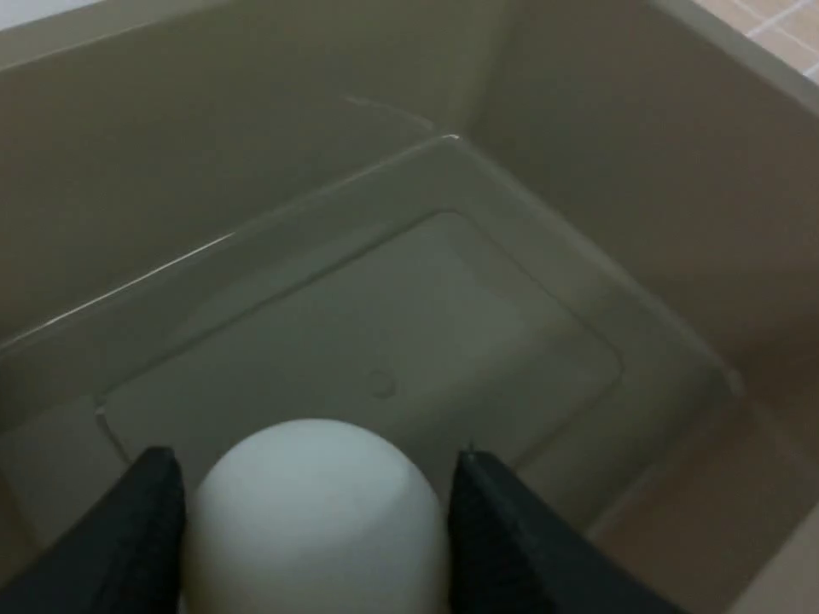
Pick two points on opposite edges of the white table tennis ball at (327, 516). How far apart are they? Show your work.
Physical span ≈ 3.7 cm
Endpoints: (188, 516), (443, 516)
Apparent span = 443 − 188 = 255 px
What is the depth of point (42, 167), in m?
0.226
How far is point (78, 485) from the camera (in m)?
0.242
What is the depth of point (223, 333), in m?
0.286
